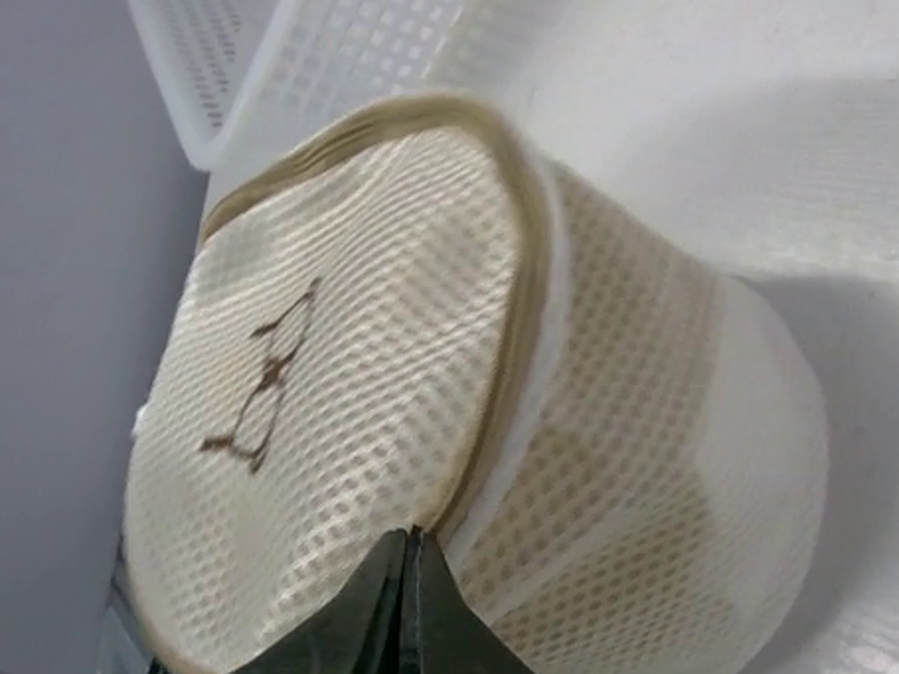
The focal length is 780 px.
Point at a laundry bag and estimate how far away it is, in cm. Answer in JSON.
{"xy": [427, 335], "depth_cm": 16.5}
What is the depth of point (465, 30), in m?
0.393
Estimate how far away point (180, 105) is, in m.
0.409
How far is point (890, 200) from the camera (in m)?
0.232
